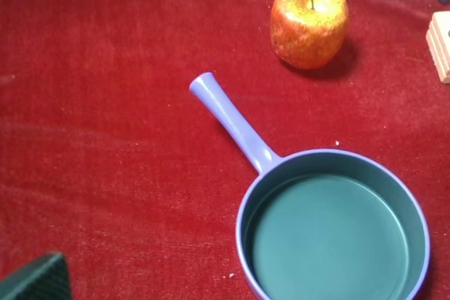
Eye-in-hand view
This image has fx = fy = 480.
(1) What's the sideways correction so the jaws line up with the apple at pixel [309, 15], in mm? Positive means right.
Solution: 44
(2) Along the gripper's pointing direction, how far is the fingertip plane from the apple at pixel [309, 15], in mm?
Solution: 345
